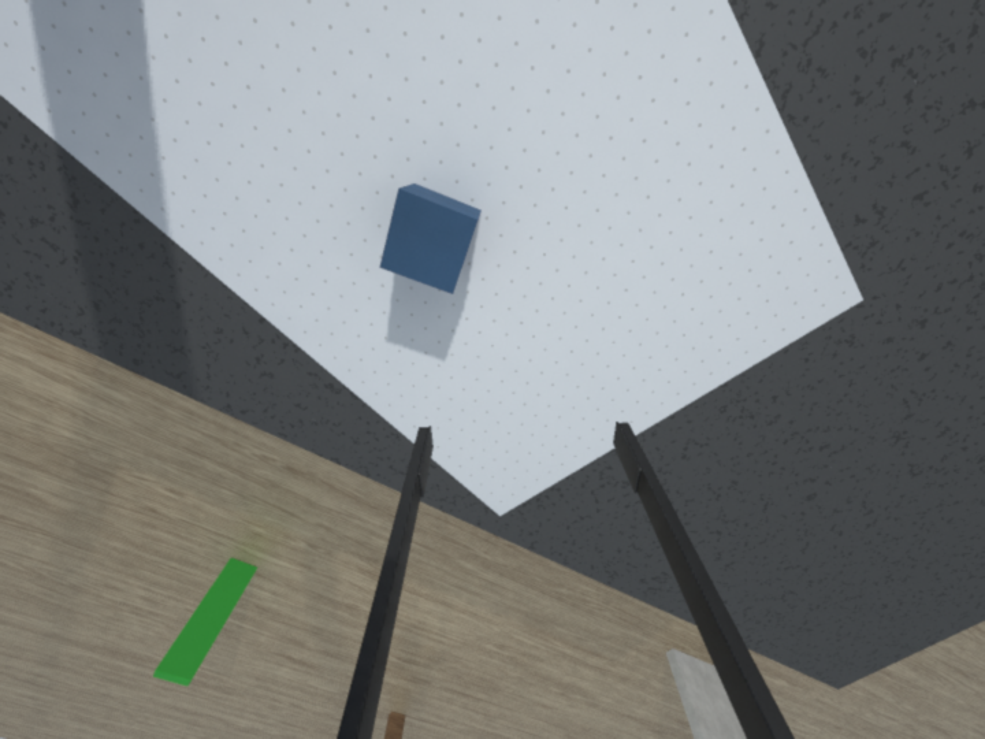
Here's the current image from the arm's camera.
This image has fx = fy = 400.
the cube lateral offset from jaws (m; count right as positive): -0.048
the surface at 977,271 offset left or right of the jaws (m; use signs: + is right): 0.336
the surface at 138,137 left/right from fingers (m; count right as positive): -0.235
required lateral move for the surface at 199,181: left
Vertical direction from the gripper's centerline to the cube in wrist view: up
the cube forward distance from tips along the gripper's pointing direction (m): 0.126
